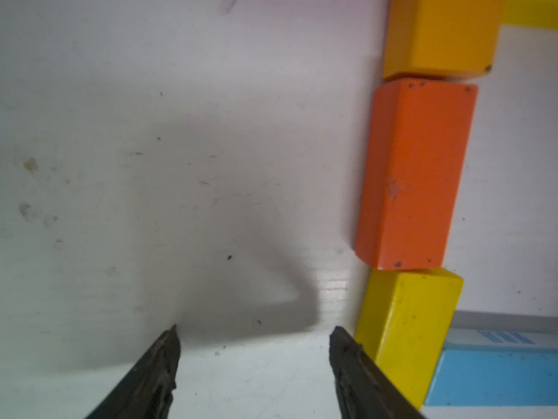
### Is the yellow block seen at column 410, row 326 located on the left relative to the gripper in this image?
No

